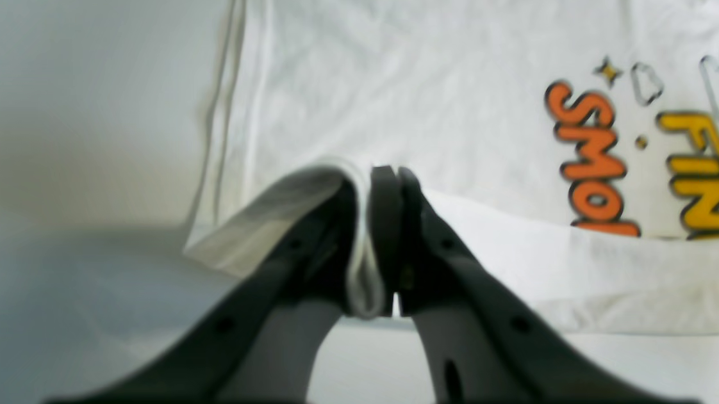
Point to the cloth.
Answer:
[360,284]

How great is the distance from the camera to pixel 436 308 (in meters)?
0.084

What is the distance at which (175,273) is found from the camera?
0.695 ft

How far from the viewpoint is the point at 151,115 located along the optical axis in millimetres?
237

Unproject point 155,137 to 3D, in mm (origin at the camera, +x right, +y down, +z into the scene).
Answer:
(-132, -41, 233)

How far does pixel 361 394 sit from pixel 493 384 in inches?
6.67

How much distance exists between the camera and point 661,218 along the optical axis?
0.859 ft

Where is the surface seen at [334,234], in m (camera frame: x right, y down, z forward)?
(-0.006, 0.009, 0.093)

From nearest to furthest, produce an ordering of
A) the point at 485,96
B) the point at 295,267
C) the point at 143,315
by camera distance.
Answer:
the point at 295,267, the point at 143,315, the point at 485,96

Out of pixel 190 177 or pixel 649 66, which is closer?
pixel 190 177

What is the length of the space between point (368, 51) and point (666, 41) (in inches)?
11.28

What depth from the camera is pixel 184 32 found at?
25.5 cm

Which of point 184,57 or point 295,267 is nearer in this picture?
point 295,267

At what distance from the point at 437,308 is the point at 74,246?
8.82 inches

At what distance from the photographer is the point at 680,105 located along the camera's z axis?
0.960 feet

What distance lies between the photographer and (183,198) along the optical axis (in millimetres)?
225

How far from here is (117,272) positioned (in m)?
0.208

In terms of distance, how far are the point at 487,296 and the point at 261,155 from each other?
0.649 ft
